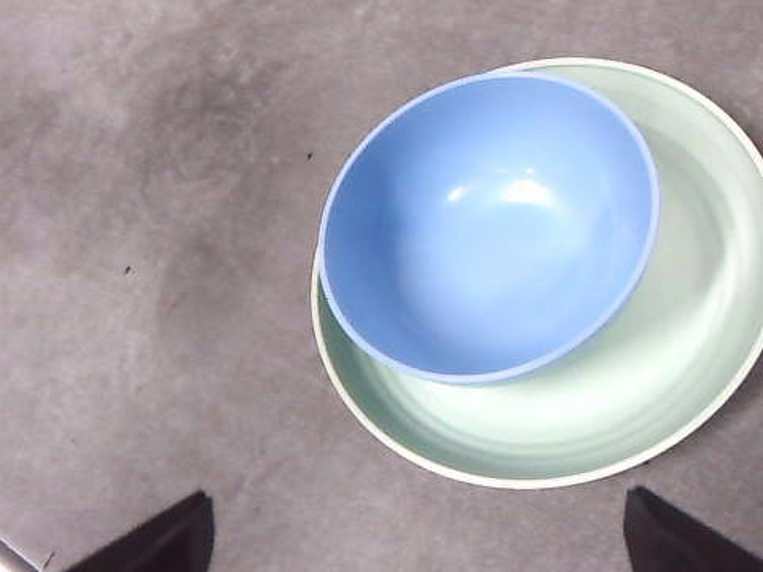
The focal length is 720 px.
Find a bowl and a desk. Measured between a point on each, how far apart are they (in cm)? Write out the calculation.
Bowl: at (486, 225), depth ≈ 34.5 cm
Desk: at (89, 199), depth ≈ 43.2 cm
Gap in the image plane ≈ 23.1 cm
Depth gap = 43.2 − 34.5 = 8.7 cm
Distance = √(gap in the image plane² + depth gap²) = √(23.1² + 8.7²) = 24.7 cm
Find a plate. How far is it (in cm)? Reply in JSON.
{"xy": [693, 327], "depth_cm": 29.4}
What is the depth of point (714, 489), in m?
0.28
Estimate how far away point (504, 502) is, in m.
0.30
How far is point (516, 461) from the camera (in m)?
0.29
